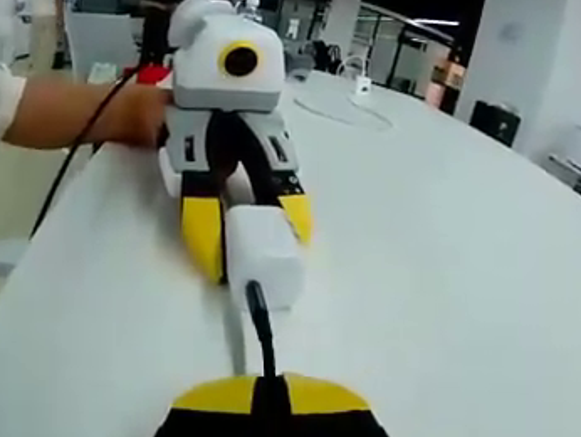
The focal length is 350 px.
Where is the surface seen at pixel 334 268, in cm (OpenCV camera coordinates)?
(2.9, 3.1, 22.4)

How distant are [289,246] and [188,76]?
14.9 centimetres

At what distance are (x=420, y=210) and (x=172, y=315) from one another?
27.4 cm

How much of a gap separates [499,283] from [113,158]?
35.4cm

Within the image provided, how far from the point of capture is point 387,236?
0.924 feet

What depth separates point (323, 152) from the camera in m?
0.442

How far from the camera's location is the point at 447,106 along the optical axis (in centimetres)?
345.0

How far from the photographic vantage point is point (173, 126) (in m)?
0.234

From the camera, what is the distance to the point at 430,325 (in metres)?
0.194

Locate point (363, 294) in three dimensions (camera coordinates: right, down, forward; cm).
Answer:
(4.4, 4.5, 20.6)

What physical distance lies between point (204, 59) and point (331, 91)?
852mm

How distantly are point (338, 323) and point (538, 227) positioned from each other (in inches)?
15.93

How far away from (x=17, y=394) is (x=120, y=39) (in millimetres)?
1617

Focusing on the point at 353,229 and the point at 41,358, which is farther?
the point at 353,229

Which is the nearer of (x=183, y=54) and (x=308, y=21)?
(x=183, y=54)

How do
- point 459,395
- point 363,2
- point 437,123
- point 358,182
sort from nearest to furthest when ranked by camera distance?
point 459,395
point 358,182
point 437,123
point 363,2

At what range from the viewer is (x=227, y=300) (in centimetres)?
17.6

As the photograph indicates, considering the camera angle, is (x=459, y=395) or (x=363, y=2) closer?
(x=459, y=395)

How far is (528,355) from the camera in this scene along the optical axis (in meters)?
0.183

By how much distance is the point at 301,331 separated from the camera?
16.9cm

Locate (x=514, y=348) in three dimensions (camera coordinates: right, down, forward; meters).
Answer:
(0.147, 0.083, 0.186)

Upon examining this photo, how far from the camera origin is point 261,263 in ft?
0.527

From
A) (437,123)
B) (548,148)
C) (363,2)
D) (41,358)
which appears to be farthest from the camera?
(363,2)
